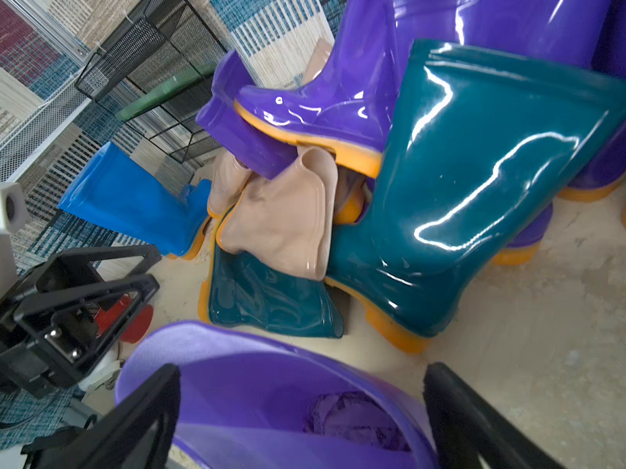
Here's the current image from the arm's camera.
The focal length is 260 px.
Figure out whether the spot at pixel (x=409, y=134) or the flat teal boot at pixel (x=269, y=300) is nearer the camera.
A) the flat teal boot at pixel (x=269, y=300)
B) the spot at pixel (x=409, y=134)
B) the spot at pixel (x=409, y=134)
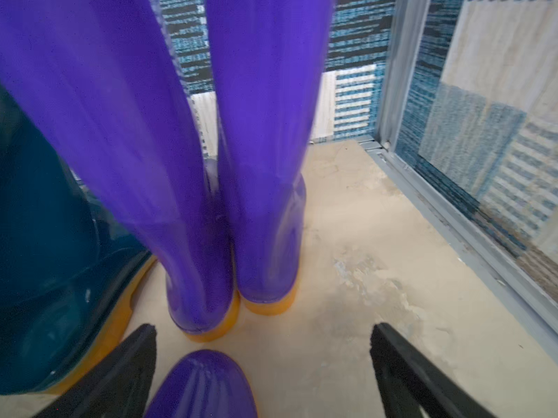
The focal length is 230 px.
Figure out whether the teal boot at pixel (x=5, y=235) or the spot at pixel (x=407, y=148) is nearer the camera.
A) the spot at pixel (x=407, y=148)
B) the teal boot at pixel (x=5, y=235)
B) the teal boot at pixel (x=5, y=235)
